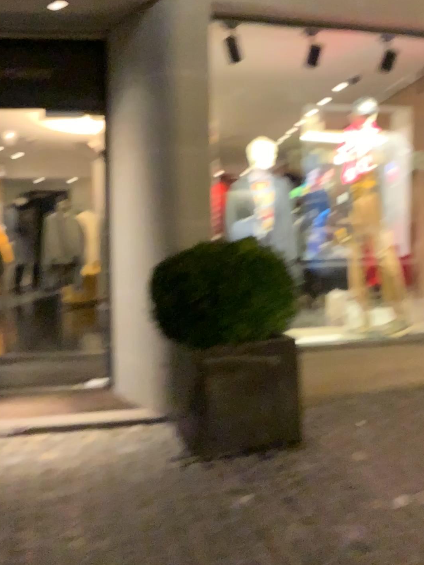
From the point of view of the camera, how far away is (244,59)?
4.86 meters

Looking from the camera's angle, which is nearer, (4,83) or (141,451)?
(141,451)

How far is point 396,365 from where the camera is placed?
443cm

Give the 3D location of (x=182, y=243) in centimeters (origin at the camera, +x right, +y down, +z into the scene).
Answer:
(-18, -24, 393)

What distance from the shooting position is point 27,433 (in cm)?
386

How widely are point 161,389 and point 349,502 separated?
5.47ft

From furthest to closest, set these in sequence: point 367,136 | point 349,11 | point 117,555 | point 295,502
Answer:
point 367,136 → point 349,11 → point 295,502 → point 117,555

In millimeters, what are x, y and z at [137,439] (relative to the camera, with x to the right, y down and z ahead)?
(-420, 893, 3693)

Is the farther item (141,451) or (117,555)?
(141,451)

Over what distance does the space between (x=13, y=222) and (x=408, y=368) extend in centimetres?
305

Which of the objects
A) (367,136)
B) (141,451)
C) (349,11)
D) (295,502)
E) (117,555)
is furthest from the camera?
(367,136)

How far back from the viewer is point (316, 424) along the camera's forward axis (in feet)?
12.3

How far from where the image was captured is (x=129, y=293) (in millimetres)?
4542

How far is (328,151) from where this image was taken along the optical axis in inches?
177

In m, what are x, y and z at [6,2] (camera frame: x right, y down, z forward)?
(-1.23, -1.68, 3.79)

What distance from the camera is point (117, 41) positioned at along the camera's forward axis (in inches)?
176

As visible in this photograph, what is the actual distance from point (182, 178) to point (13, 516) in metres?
2.07

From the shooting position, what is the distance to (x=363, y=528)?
2.56 meters

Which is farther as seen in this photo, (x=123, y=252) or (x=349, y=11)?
(x=123, y=252)

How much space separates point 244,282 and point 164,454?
40.2 inches

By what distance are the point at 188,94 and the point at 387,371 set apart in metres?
2.30

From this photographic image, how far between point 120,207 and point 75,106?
855 millimetres

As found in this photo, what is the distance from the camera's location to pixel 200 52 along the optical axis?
3.84 m
